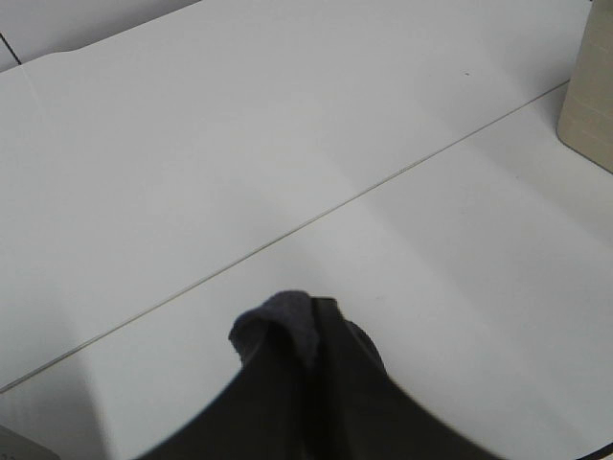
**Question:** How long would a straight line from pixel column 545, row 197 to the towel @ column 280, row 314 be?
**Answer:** Looks like 52.1 cm.

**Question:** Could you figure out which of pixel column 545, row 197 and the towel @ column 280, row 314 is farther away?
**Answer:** My answer is pixel column 545, row 197.

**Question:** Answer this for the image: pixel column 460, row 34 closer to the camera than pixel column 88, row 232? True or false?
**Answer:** false

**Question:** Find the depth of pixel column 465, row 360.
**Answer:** About 44.3 cm.

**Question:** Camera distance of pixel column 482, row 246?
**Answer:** It's 51.3 cm away.

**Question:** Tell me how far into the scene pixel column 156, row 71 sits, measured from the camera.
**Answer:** Maybe 78.7 cm.

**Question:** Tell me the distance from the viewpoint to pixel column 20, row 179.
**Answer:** Around 66.7 cm.

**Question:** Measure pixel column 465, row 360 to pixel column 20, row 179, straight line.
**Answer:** Close to 61.7 cm.

